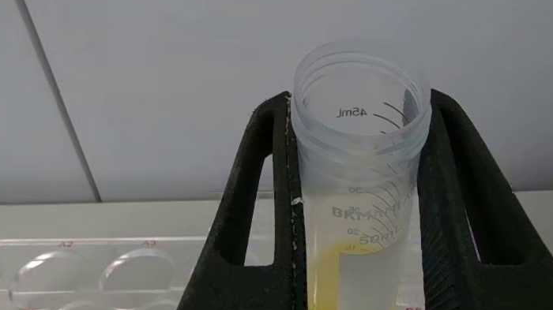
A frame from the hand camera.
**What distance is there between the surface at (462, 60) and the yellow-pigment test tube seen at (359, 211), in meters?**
0.179 meters.

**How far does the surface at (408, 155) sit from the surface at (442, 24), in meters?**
0.164 meters.

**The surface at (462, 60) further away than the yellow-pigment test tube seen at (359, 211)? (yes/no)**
Yes.

